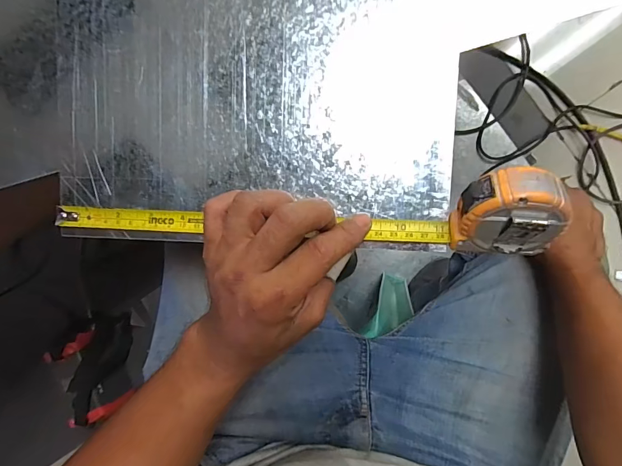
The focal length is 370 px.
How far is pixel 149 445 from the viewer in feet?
0.877

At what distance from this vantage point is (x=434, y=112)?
24.2 centimetres

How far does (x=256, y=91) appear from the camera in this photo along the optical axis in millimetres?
258

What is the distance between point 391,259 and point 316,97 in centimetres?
70.8

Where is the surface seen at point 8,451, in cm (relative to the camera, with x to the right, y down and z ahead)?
(-112.0, 80.9, 138.4)

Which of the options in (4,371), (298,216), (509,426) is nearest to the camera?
(298,216)

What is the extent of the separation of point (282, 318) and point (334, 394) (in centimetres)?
22.5

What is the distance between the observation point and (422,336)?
1.449 ft

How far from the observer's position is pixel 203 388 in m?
0.267

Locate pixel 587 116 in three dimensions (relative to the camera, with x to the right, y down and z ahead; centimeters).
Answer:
(61.5, -26.0, 83.2)

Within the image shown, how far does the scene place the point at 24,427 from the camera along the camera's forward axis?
55.37 inches

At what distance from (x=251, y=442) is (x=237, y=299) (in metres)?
0.240

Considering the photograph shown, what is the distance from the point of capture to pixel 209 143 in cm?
26.5

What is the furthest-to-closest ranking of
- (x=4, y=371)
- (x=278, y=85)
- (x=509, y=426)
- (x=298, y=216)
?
(x=4, y=371) > (x=509, y=426) > (x=278, y=85) > (x=298, y=216)

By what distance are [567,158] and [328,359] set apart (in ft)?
2.544

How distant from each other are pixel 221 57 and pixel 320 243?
0.149 metres

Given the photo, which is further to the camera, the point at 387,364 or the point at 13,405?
the point at 13,405

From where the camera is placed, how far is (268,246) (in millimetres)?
213

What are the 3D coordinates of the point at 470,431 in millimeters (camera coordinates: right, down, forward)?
(164, 205, 386)

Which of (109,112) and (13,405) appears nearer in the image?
(109,112)

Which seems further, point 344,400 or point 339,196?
point 344,400

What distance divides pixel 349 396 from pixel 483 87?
0.781 metres

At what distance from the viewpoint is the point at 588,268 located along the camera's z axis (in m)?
0.357
